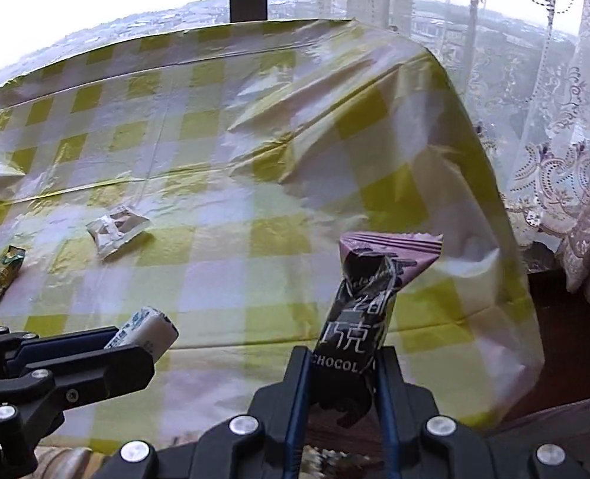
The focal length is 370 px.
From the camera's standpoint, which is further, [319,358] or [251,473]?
[319,358]

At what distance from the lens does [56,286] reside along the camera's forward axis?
0.310m

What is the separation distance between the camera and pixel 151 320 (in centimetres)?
14.0

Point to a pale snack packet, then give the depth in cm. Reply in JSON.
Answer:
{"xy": [118, 229], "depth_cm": 34.8}

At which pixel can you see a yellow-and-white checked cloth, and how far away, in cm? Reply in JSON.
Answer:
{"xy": [233, 144], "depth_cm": 45.7}

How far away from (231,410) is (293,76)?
1.418ft

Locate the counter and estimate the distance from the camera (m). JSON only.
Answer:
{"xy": [510, 345], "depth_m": 0.223}

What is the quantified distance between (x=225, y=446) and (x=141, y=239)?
321 millimetres

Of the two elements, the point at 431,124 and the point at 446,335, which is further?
the point at 431,124

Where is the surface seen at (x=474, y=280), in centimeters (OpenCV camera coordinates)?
(13.5, 3.0, 25.0)

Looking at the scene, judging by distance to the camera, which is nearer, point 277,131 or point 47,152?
point 277,131

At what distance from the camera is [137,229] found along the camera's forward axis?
35.0 centimetres

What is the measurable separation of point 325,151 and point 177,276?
0.624ft

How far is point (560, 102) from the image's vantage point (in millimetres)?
700

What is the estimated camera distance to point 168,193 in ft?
1.355

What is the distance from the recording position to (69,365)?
0.107m

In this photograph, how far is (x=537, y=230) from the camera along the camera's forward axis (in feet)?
3.109

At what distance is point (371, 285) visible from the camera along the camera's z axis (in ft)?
0.391

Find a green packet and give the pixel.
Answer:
(2, 272)

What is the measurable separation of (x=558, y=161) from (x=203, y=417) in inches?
41.75

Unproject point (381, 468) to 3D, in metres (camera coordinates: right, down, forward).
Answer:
(0.053, 0.152, 0.202)
